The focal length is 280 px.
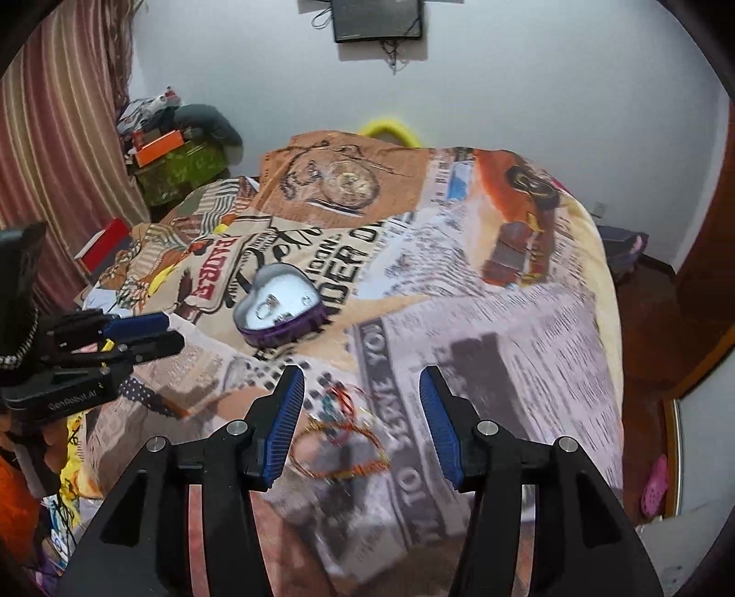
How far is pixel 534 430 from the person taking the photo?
0.19m

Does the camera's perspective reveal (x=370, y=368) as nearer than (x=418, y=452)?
No

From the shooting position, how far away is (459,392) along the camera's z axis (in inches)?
8.79

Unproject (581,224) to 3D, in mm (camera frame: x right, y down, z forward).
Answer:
(479, -169, 452)

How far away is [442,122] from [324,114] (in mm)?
598

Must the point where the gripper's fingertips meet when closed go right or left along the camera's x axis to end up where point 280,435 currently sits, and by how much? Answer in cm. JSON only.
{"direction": "left", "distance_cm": 2.6}

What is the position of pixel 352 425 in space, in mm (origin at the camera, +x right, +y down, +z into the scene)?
(-4, 91, 200)

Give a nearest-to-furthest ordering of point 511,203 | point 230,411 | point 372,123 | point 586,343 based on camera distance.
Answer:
point 230,411
point 586,343
point 511,203
point 372,123

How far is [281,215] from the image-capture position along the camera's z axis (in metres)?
0.56

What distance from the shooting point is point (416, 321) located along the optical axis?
10.29 inches

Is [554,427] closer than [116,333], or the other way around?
[116,333]

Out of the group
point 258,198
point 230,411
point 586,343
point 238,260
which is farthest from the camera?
point 258,198

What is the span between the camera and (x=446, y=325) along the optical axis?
0.859ft

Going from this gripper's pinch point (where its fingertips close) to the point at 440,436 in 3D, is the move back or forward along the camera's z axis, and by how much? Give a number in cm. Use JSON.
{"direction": "back", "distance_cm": 4.6}

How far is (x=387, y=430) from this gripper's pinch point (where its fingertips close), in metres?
0.09

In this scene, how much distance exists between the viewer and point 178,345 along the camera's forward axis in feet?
0.57

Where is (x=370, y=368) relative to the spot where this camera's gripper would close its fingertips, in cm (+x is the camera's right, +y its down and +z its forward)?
(0.9, 1.9, 10.8)

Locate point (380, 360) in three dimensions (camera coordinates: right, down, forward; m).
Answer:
(0.019, 0.049, 0.241)

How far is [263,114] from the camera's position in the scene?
1.27m

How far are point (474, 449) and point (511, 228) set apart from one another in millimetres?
509

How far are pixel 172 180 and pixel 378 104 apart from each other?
1.17 m

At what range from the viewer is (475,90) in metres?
0.93

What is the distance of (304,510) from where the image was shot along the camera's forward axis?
0.14 metres

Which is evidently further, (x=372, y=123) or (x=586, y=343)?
(x=372, y=123)

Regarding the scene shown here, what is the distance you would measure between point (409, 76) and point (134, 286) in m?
1.38

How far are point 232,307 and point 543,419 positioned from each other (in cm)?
37.7

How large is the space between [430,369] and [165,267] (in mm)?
870
